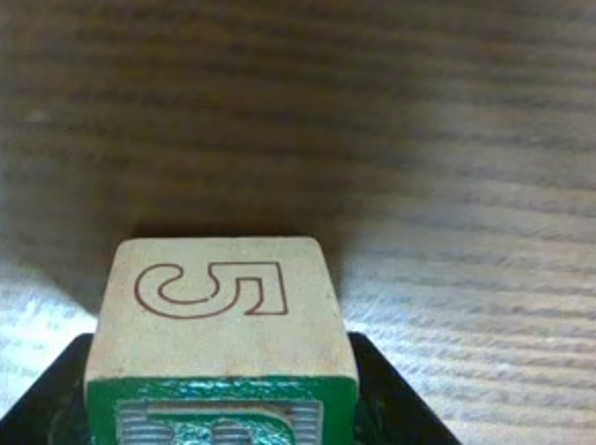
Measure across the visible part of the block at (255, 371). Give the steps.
True size ≈ 3.0 cm
Opposite edges: (86, 371), (354, 371)
Size in the image = 354 − 86 = 268 px
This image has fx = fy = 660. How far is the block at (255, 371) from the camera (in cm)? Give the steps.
Depth = focal length × true size / size in the image = 660 × 3.0 / 268 = 7.4 cm
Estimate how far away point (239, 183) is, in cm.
9.9
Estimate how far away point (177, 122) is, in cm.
9.6
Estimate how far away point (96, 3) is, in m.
0.090
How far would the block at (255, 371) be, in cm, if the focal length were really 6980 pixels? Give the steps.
Depth = focal length × true size / size in the image = 6980 × 3.0 / 268 = 78.1 cm
